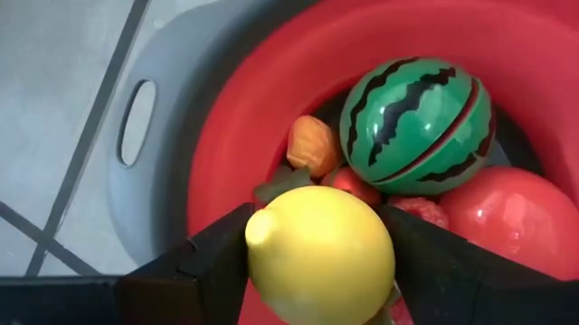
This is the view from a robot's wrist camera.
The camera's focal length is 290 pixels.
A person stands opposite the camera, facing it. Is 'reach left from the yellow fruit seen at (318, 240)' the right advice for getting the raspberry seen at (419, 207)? Yes
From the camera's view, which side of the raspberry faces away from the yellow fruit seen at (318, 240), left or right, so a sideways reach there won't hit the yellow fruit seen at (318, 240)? Right
